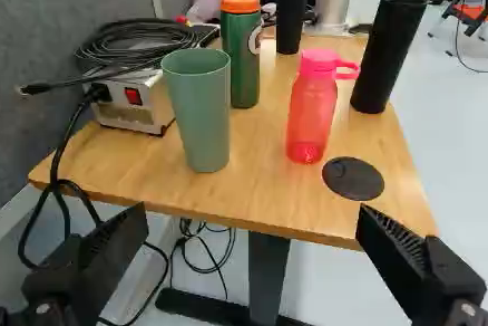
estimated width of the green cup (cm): 7
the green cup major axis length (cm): 18
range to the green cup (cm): 38
